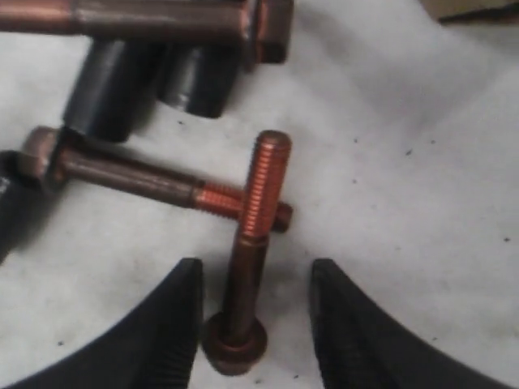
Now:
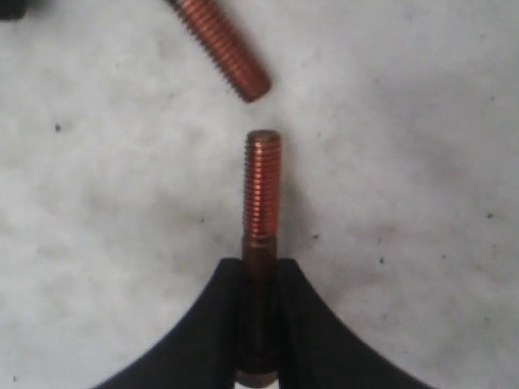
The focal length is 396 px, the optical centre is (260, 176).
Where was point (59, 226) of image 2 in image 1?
out of view
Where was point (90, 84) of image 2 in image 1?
[94, 299]
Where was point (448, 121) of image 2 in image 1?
[380, 269]
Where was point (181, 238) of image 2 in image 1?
out of view
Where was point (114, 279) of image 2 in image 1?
out of view
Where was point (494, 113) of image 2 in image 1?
[413, 257]
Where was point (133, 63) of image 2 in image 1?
[125, 276]
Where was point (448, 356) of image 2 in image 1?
out of view
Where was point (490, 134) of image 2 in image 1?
[417, 272]
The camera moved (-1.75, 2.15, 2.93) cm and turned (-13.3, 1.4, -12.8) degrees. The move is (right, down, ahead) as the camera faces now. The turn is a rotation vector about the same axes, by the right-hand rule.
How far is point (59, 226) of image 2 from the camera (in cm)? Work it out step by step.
In image 1: out of view, so can't triangulate
Estimated depth ≈ 13.7 cm
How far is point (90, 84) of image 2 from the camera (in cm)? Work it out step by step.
In image 1: (94, 299)
Lens distortion: small
With the camera's turn undone = (94, 299) rotated by (13.3, -1.4, 12.8) degrees = (76, 166)
Shift in y = 166 - 84 = 82 px
Pixels from centre = 166 - 176 = -10 px
Depth = (focal length × move down - pixels from centre × move ahead) / shift = (396 × 2.15 - (-10) × 2.93) / 82 = (851.4 - (-29.3)) / 82 = 880.7 / 82 = 10.7 cm
